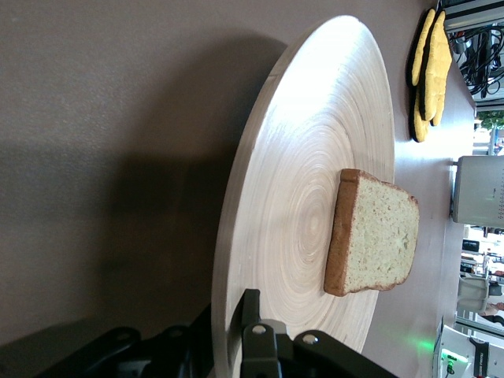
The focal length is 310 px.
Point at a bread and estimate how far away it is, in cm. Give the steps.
Location: (376, 216)
Edge pixels: (365, 288), (382, 182)
Apparent span = sqrt((382 - 365)**2 + (288 - 182)**2) = 107 px
True span ~ 10.1 cm
Distance from the camera = focal length * true span / apparent span = 310 * 10.1 / 107 = 29.3 cm
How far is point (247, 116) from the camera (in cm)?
20.6
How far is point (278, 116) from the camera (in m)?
0.19
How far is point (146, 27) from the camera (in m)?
0.14
